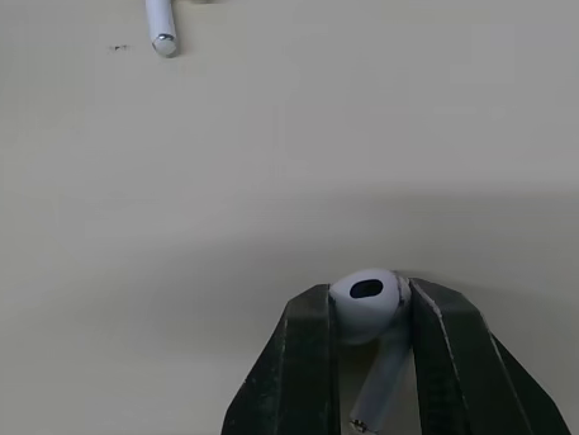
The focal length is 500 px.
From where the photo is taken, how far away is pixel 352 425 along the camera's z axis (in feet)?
0.309

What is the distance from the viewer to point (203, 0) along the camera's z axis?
13.3cm

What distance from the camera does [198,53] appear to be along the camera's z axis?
12.9 cm

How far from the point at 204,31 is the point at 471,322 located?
99 millimetres

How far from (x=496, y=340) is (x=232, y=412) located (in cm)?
3.9

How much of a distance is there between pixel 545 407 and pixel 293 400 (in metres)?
0.033

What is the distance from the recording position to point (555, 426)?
0.058m

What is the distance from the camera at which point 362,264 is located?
10.7 cm

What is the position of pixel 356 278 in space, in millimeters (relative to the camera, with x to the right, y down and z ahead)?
(12, 11, 91)

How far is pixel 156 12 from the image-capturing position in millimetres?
126

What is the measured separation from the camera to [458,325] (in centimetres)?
7.3

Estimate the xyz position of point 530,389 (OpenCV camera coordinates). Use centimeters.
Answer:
(3.2, 2.3, 6.2)

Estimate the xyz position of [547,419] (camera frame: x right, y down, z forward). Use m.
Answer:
(0.033, 0.026, 0.059)

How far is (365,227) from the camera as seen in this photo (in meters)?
0.109

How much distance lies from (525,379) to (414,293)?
2.8 centimetres

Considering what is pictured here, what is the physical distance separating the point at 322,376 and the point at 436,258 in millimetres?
51

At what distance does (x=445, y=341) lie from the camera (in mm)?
70

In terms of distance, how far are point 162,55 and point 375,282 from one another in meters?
0.080
